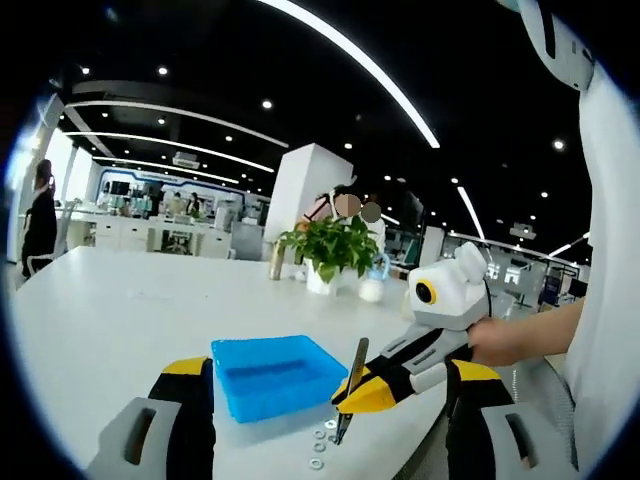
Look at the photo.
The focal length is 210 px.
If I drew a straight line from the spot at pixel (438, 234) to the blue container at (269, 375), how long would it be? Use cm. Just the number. 578.8
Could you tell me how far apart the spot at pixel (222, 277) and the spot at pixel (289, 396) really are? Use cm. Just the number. 65.8
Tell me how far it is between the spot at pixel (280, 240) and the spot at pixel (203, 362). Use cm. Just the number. 80.3
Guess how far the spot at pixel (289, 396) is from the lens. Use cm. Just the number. 21.1
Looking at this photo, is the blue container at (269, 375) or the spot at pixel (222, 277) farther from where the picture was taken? spot at pixel (222, 277)
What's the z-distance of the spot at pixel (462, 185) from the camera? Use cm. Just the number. 300.7
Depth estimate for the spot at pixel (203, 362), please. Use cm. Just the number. 8.3
